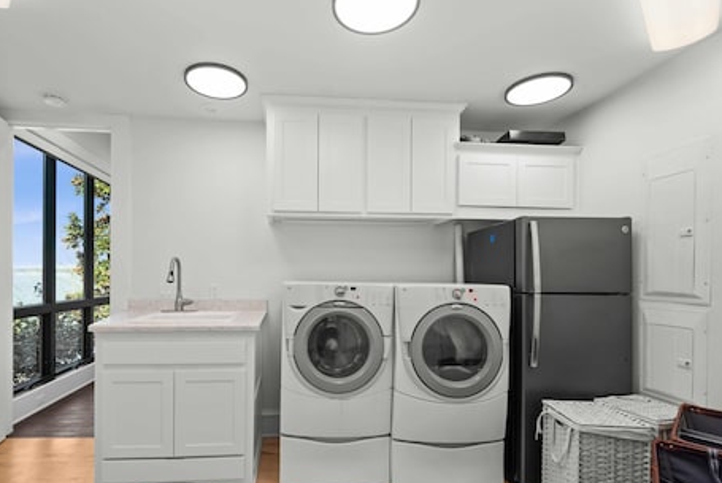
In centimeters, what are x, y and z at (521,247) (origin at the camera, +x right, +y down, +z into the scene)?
(87, 4, 237)

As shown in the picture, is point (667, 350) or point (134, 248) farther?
point (134, 248)

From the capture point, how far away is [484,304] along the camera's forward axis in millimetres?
2324

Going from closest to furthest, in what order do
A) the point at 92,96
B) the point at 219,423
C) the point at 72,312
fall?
the point at 219,423 → the point at 92,96 → the point at 72,312

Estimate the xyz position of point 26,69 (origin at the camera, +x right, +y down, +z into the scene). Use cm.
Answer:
(-188, -96, 222)

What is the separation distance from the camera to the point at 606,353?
7.69ft

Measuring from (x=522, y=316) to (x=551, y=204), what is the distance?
999 millimetres

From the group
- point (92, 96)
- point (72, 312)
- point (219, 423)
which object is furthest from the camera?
point (72, 312)

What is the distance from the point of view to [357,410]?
2.24m

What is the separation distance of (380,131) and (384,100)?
0.61 ft

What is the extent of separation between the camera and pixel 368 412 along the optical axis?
2256mm

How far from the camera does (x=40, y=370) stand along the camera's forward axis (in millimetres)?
3469

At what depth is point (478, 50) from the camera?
2224 millimetres

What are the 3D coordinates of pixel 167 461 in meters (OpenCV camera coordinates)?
(-1.03, 1.17, 2.01)

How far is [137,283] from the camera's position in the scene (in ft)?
9.28

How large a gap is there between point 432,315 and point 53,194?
3.66 meters

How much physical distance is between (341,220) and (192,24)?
56.9 inches

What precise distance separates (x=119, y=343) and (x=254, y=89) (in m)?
1.67

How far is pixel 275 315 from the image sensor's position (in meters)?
3.02

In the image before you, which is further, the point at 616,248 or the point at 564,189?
the point at 564,189

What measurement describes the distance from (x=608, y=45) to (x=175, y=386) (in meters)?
2.80

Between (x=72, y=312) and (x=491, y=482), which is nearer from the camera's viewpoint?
(x=491, y=482)

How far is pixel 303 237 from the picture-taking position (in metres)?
3.06
